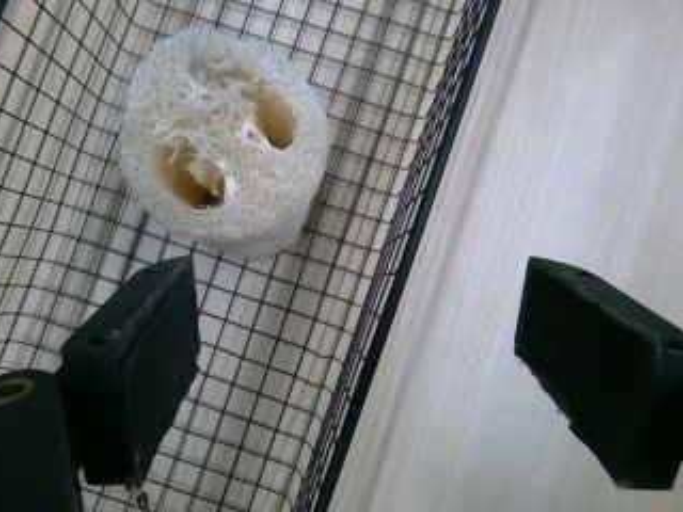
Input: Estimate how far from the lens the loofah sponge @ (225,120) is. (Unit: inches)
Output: It's 5.3 in away.
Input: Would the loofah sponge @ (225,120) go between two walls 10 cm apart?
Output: yep
